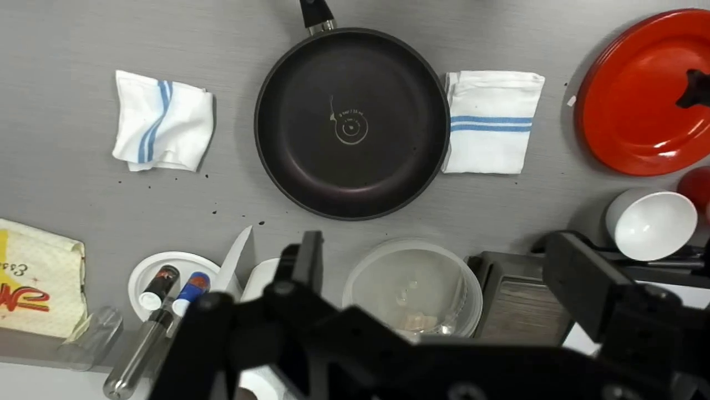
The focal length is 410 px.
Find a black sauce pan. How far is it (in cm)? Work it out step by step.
Location: (351, 166)
Opposite edges: (263, 81), (442, 163)
Apparent span = √((442 - 263)² + (163 - 81)²) = 197 px
Real span ≈ 30.4 cm
Distance = focal length · real span / apparent span = 410 · 30.4 / 197 = 63.3 cm
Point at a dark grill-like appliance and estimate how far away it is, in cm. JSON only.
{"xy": [516, 261], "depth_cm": 70.9}
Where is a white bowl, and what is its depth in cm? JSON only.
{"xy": [655, 225], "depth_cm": 69.0}
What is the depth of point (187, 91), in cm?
65.8
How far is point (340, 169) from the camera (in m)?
0.703
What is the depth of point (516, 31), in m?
0.626
